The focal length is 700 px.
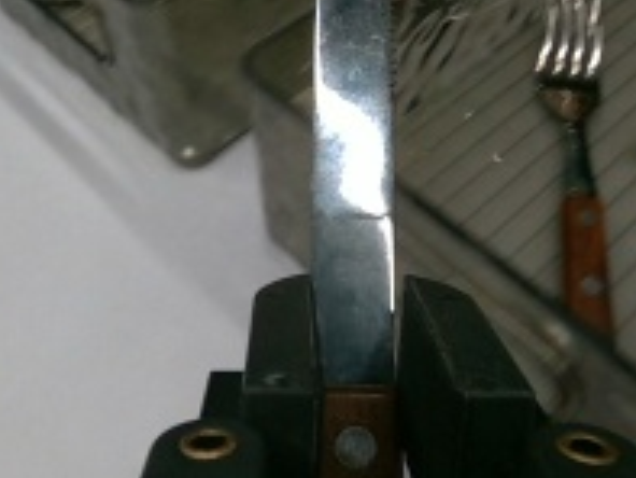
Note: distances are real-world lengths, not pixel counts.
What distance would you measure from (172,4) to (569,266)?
146 mm

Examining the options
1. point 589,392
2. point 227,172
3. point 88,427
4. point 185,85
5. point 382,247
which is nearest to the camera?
point 382,247

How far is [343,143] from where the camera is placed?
0.105m

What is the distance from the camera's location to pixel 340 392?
0.088 metres

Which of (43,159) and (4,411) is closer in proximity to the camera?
(4,411)

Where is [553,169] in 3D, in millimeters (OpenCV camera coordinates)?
(86, -25, 262)

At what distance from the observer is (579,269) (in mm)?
224

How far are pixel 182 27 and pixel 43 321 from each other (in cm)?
10.6

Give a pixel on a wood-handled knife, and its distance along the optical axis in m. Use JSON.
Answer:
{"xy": [353, 240], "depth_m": 0.098}

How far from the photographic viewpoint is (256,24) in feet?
0.790

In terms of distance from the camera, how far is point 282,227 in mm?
232

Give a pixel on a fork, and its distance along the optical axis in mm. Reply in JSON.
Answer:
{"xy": [576, 150], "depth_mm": 262}

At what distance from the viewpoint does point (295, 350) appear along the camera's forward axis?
0.080 meters

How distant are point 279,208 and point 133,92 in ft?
0.241

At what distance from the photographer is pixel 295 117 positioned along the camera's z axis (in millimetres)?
178

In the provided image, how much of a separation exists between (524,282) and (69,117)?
20.7 centimetres

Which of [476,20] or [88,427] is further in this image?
[476,20]

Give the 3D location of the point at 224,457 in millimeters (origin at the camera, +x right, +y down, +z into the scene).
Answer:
(-9, 21, 65)

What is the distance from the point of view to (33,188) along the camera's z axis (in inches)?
10.39
